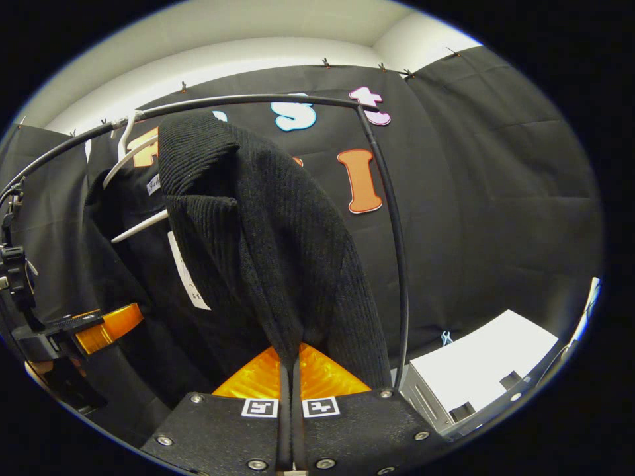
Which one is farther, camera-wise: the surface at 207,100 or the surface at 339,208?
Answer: The surface at 339,208.
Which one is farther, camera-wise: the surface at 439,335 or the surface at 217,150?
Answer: The surface at 439,335.
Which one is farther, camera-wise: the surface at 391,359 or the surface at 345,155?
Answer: The surface at 391,359.
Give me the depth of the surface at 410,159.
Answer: 963 millimeters.
